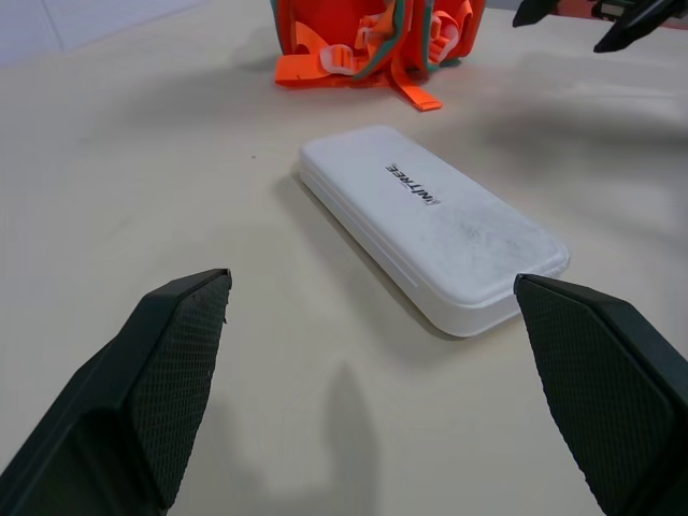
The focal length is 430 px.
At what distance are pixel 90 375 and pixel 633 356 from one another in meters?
0.081

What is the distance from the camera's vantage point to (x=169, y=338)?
68mm

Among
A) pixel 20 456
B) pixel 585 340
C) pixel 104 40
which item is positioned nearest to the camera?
pixel 20 456

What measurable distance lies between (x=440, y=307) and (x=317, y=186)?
124 mm

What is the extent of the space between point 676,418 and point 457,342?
142mm

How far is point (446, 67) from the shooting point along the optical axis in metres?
0.469

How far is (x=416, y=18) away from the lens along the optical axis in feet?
1.225

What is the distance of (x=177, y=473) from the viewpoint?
0.072 metres

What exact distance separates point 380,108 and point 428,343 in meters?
0.269

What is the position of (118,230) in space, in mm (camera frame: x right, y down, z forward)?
(-142, -18, 265)

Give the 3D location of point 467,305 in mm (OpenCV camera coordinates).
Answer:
(53, 20, 181)

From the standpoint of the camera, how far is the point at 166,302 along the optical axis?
0.074 metres

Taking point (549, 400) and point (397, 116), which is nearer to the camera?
point (549, 400)

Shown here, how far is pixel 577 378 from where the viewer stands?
7.6cm

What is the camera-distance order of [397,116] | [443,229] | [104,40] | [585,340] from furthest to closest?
[104,40] > [397,116] > [443,229] > [585,340]

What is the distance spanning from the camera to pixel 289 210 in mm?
277

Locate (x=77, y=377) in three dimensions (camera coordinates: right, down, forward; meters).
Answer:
(-0.038, 0.017, 0.061)

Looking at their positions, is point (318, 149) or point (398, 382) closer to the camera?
point (398, 382)

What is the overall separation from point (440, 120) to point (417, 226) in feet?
0.644

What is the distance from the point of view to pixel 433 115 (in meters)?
0.384

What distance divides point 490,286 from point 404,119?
23.4 centimetres

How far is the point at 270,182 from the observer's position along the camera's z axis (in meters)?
0.302
